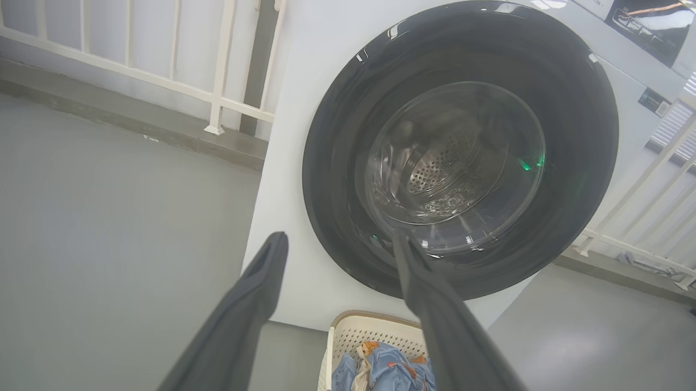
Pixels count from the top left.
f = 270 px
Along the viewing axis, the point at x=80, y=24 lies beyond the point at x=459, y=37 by 697mm.
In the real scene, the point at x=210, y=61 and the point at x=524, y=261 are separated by 1380mm, point to point.
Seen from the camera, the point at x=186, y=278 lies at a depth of 638mm.
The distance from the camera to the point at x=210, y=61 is 1149mm.
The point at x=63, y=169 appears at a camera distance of 789mm.
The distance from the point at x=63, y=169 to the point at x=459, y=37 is 1147mm.
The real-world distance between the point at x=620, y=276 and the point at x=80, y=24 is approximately 3171mm.
